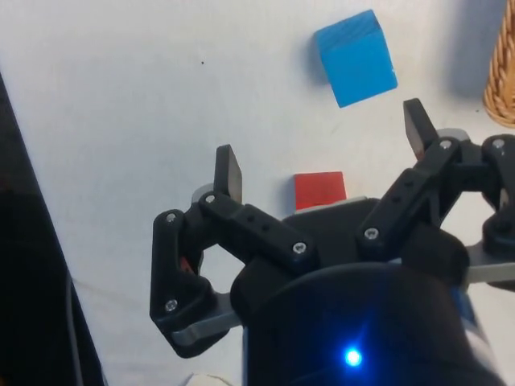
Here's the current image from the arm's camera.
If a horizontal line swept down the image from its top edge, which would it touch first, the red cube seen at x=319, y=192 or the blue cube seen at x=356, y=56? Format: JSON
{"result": "the blue cube"}
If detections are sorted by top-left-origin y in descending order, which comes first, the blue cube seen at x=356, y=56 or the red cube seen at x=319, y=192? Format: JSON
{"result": "the red cube"}
